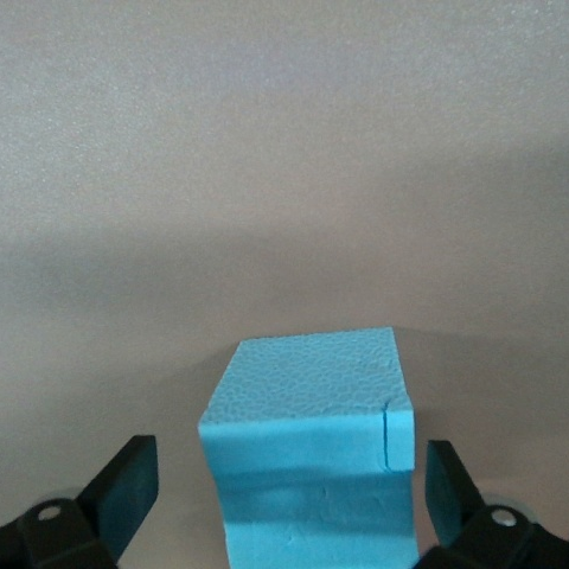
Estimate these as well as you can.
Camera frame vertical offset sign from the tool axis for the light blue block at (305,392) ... up
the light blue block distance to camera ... 14 cm
